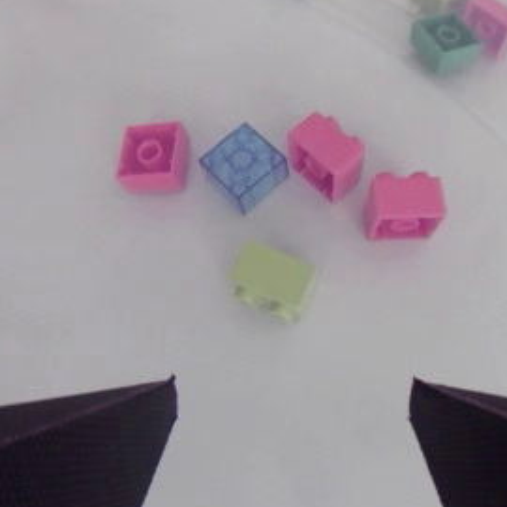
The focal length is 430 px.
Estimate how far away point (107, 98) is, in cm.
23.5
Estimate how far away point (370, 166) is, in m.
0.215
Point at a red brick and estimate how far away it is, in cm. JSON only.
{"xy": [404, 203], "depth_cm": 17.6}
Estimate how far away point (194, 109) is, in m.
0.228
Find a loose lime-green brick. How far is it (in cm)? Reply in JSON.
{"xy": [275, 278], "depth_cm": 17.1}
